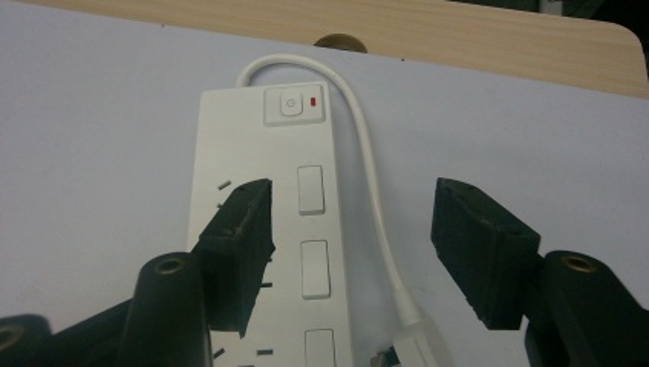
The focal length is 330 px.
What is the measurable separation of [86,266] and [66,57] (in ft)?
0.581

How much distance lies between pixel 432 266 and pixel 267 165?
0.369ft

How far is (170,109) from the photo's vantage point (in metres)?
0.243

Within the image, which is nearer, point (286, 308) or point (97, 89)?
point (286, 308)

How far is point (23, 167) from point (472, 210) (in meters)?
0.287

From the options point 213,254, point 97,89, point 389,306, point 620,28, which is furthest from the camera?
point 620,28

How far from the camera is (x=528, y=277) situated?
7.1 cm

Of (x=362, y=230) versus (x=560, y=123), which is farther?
(x=560, y=123)

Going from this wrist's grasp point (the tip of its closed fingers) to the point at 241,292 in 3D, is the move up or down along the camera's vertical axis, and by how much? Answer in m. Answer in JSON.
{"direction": "down", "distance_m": 0.017}

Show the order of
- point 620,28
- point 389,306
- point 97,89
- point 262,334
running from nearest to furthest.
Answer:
point 262,334, point 389,306, point 97,89, point 620,28

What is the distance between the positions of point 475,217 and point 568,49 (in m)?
0.288

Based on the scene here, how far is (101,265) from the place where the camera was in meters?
0.201

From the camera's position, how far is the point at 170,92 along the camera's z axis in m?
0.248

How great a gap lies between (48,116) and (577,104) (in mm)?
381

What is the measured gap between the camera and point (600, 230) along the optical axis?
19.6 cm

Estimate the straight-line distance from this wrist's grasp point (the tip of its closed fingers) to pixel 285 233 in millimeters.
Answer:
76

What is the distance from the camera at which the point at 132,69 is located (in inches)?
10.17

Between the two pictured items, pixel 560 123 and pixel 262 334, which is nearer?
pixel 262 334

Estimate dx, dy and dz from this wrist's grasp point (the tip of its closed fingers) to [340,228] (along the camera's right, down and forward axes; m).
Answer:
(0.000, 0.018, 0.067)

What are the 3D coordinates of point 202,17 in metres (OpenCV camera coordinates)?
(-0.111, -0.152, 0.303)

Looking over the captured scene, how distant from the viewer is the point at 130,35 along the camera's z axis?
27.2cm

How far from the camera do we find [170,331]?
0.052 meters

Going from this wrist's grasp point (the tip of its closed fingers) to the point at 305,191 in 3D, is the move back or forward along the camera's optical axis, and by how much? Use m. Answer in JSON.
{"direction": "forward", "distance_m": 0.075}

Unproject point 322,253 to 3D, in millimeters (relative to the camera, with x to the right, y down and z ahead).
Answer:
(-1, 37, 174)

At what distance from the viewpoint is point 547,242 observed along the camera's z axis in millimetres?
195

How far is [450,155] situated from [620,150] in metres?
0.110

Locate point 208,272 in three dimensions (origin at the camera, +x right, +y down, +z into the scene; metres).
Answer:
(-0.024, 0.019, 0.070)
